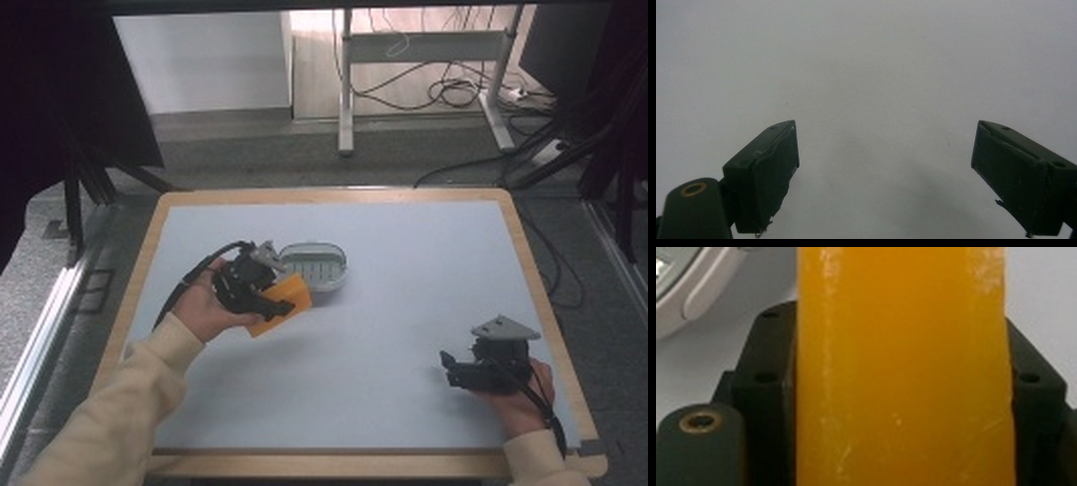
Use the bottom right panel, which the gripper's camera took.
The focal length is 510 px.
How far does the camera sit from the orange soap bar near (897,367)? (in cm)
Roughly 7.8 cm
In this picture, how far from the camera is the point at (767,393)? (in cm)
Roughly 8.0 cm
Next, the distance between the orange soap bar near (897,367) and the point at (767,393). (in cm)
Roughly 2.1 cm
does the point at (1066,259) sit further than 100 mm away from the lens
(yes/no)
Yes
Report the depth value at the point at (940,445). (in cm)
Roughly 7.7 cm
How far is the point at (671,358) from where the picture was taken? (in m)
Roughly 0.218 m
